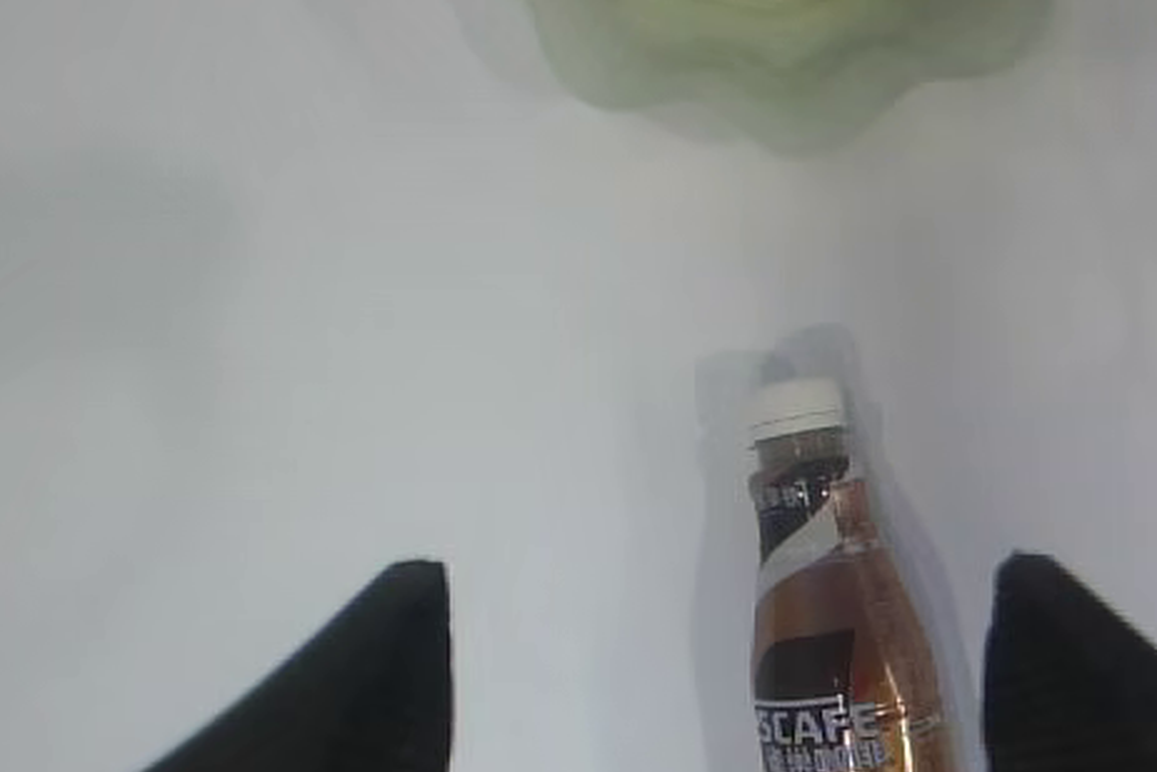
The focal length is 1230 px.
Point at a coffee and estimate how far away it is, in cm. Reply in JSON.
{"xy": [860, 760], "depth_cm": 35.6}
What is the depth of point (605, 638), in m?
0.417
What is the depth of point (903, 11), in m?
0.442
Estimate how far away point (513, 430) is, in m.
0.426
